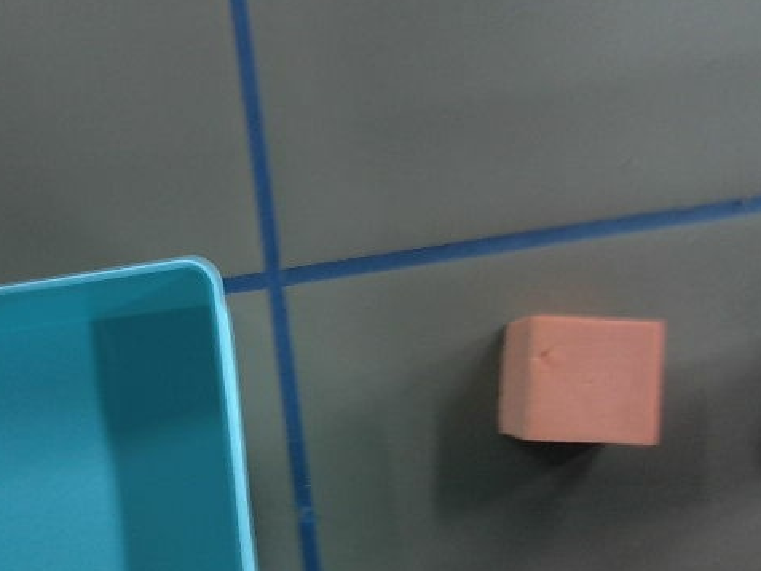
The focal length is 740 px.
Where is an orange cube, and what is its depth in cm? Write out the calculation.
Position in the image: (581, 378)
Opposite edges: (502, 376), (661, 383)
Span in pixels = sqrt((661 - 502)**2 + (383 - 376)**2) = 159 px
True span ~ 7.8 cm
Depth = focal length * true span / span in pixels = 740 * 7.8 / 159 = 36.3 cm
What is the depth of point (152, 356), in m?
0.43
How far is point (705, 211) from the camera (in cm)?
42.0
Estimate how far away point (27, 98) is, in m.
0.44
